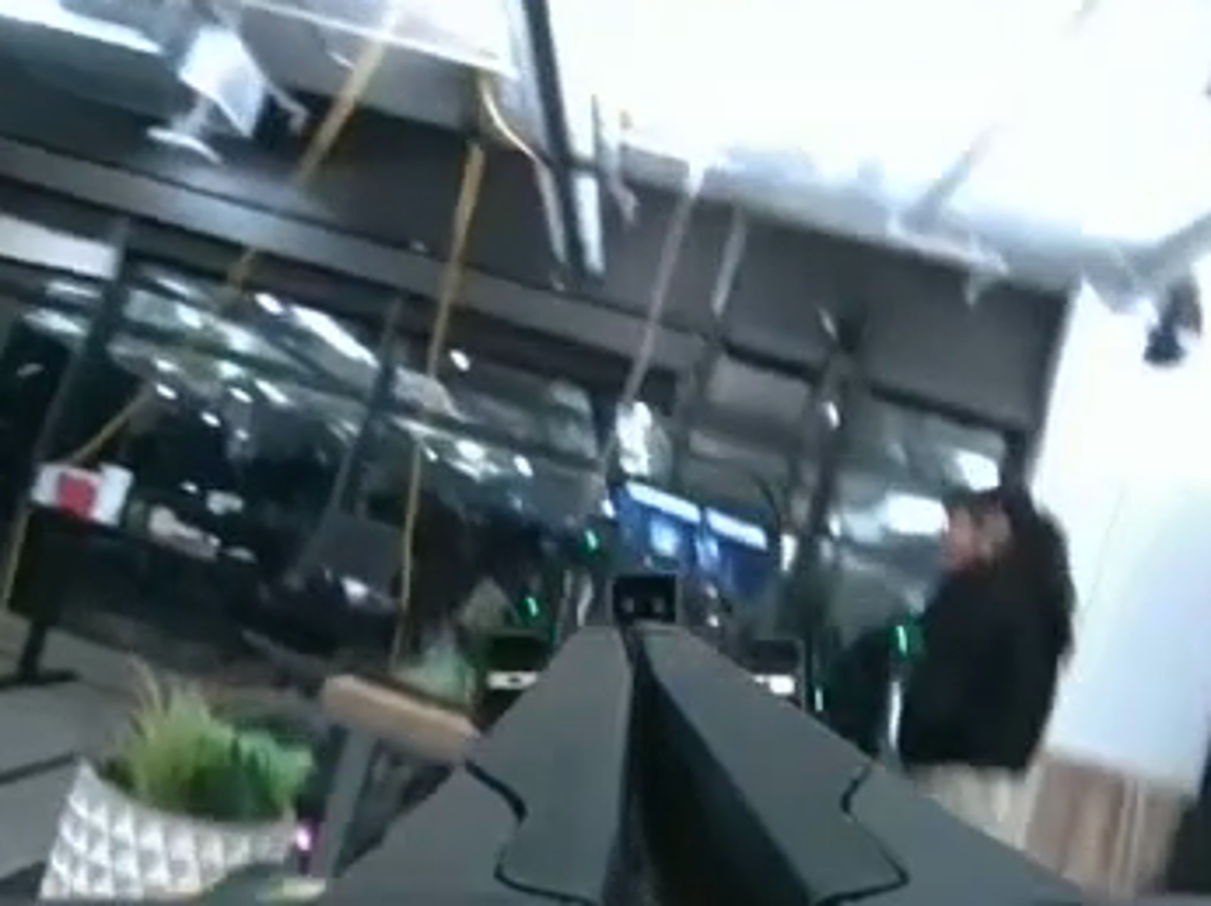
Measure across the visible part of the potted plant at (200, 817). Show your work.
Real size ≈ 12.8 cm
Endpoints: (75, 781), (290, 843)
Size in the image = √((290 - 75)² + (843 - 781)²) = 224 px
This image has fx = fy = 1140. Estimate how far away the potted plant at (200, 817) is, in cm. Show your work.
Depth = focal length × real size / size in the image = 1140 × 12.8 / 224 = 65.1 cm
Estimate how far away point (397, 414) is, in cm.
531.0
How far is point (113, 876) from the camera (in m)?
0.623
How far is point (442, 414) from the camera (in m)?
5.331
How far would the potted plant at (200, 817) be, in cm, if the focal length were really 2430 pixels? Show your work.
Depth = focal length × real size / size in the image = 2430 × 12.8 / 224 = 138.9 cm
